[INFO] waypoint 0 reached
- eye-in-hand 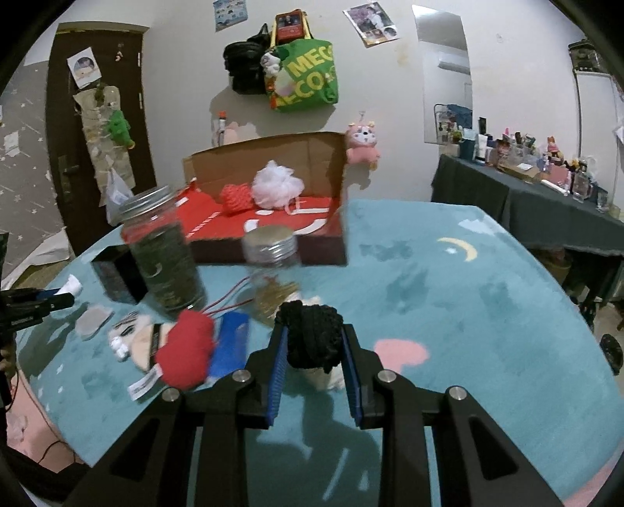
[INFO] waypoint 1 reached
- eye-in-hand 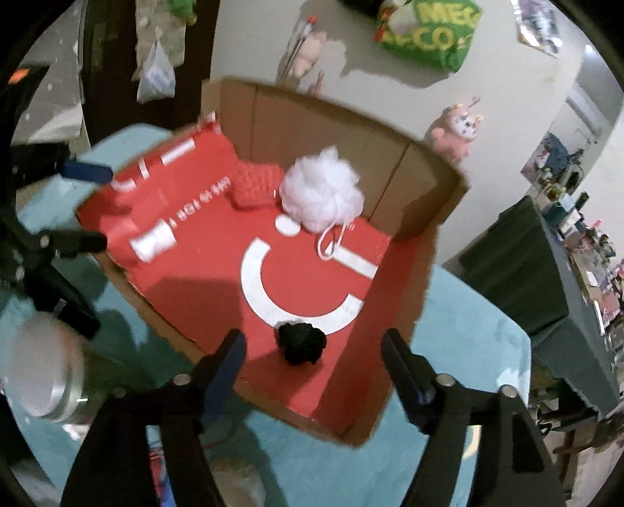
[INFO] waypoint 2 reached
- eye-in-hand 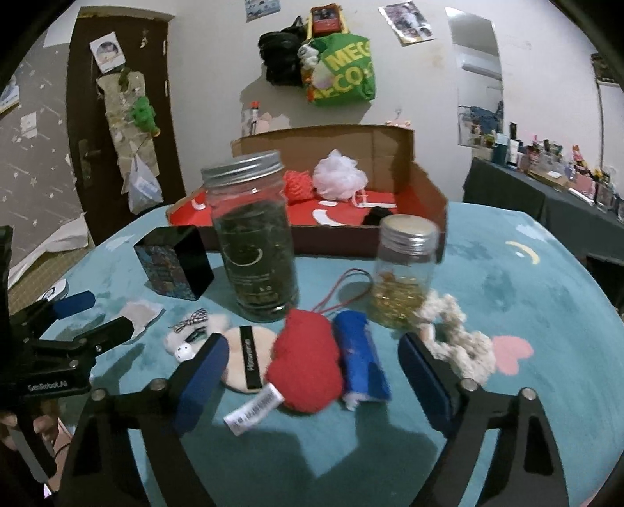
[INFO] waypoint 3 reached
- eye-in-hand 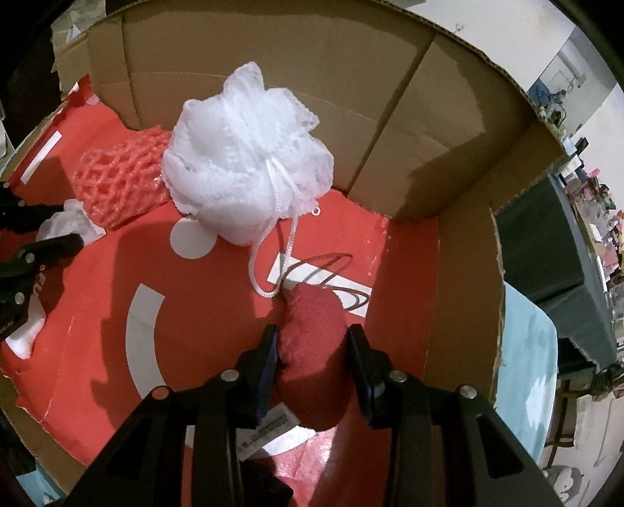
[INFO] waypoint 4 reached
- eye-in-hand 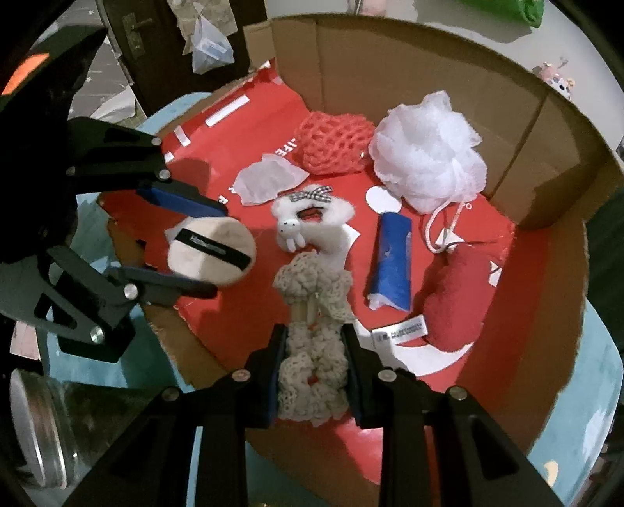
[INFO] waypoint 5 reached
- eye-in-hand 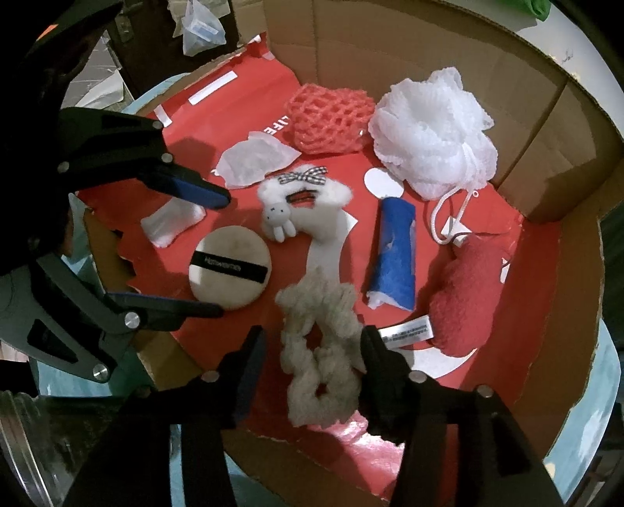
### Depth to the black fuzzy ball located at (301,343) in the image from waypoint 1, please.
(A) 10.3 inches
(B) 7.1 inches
(B) 7.1 inches

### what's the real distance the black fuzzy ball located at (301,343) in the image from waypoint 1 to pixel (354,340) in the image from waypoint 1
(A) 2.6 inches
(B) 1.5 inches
(A) 2.6 inches

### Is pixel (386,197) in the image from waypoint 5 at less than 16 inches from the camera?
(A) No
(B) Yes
(B) Yes

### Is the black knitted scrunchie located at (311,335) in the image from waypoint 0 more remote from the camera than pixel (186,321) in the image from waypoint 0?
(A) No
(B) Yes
(A) No

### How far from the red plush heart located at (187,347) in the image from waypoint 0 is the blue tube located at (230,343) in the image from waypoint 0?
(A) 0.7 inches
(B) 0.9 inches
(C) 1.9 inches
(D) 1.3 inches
(D) 1.3 inches

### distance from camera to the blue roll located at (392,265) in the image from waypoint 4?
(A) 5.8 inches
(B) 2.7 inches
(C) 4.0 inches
(A) 5.8 inches

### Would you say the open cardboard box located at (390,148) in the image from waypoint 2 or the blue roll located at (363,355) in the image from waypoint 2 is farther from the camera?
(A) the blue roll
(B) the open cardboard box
(B) the open cardboard box

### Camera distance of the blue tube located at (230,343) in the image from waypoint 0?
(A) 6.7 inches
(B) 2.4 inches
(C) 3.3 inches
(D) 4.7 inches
(A) 6.7 inches

